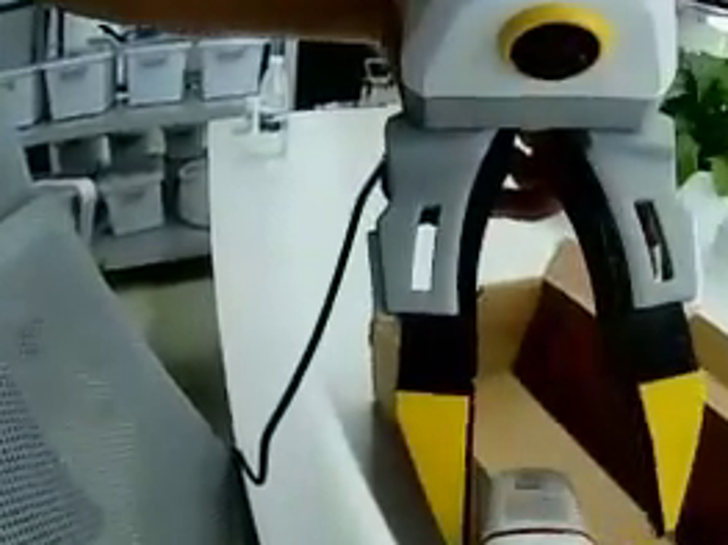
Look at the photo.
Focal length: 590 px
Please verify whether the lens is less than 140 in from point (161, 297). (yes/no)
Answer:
Yes
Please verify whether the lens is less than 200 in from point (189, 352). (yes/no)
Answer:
Yes
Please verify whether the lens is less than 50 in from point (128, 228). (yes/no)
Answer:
No
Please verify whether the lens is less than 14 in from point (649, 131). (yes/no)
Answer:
Yes
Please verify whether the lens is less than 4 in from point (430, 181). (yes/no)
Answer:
No
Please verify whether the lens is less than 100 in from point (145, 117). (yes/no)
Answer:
Yes
